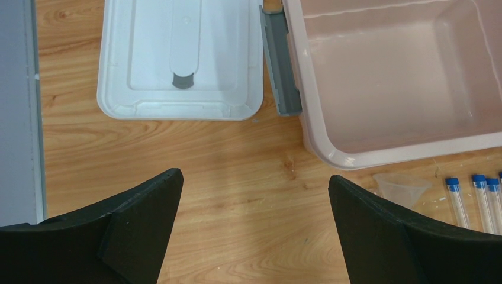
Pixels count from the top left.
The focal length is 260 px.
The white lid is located 28.9 cm from the end effector's fingertips.
